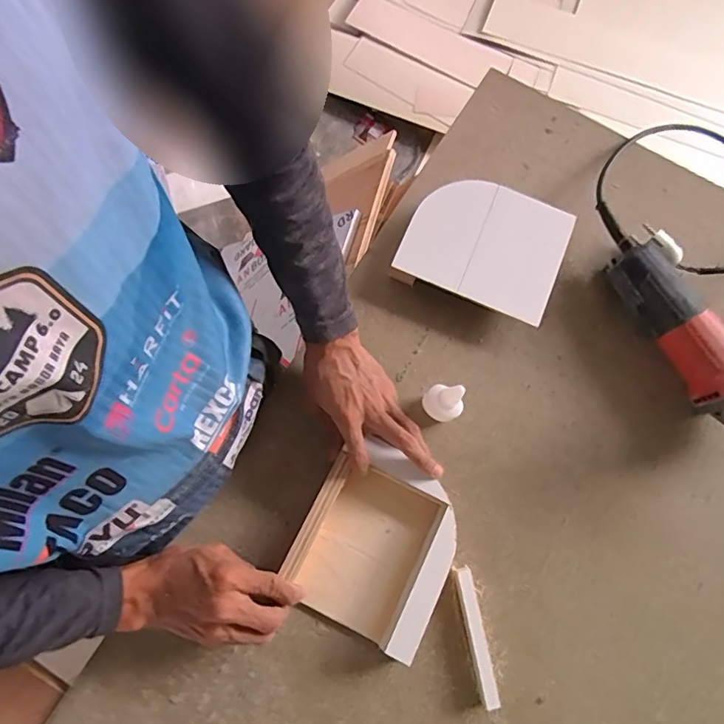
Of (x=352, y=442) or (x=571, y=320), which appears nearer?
(x=352, y=442)

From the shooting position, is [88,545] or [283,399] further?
[283,399]

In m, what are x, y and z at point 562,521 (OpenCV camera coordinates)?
(0.215, 0.170, 0.544)

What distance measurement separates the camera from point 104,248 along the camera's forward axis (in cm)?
28.6

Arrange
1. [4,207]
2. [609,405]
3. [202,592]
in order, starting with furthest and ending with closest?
[609,405], [202,592], [4,207]

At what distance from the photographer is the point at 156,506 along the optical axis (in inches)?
18.11

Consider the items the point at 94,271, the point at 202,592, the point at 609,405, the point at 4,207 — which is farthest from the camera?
the point at 609,405

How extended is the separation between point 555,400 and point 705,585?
0.767 feet

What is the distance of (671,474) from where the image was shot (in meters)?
0.554

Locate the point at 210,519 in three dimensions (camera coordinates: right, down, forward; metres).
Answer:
(-0.156, 0.162, 0.523)

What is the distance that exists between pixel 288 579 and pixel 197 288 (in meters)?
0.284

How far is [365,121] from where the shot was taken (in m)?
1.566

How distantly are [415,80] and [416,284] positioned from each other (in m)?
1.242

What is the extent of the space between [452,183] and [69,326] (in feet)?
1.537

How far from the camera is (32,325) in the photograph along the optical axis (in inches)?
10.30

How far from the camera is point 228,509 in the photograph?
528 mm

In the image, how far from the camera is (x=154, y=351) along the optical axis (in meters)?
0.369

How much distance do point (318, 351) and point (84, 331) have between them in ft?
0.802

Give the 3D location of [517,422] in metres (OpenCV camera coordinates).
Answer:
(0.173, 0.067, 0.566)

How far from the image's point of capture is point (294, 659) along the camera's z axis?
0.496m

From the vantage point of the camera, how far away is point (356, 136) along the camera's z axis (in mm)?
1570

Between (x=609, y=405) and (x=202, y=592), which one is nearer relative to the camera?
(x=202, y=592)

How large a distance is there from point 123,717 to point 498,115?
80.0 cm
